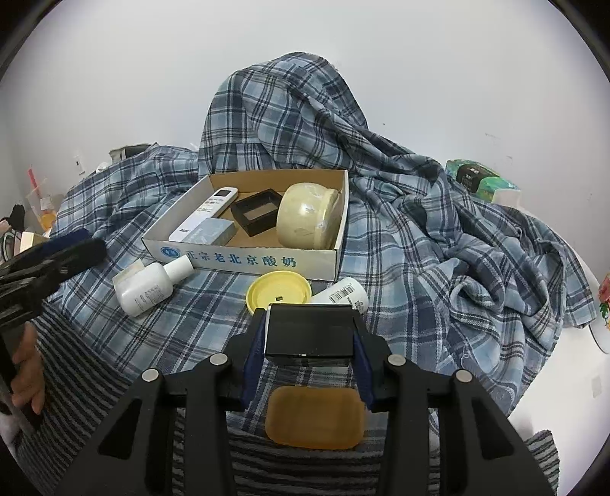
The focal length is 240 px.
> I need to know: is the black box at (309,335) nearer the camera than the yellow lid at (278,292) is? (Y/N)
Y
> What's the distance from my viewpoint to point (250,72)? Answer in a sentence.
I'd estimate 267mm.
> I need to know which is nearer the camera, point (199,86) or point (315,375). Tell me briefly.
Point (315,375), by the look of it.
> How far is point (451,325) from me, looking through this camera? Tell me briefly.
157mm or so.
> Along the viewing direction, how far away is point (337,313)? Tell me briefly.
Roughly 105mm.
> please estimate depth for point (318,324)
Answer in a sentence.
Point (318,324) sits about 102mm away.
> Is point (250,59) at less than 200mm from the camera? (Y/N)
N
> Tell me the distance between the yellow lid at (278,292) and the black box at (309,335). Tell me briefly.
Around 114mm.
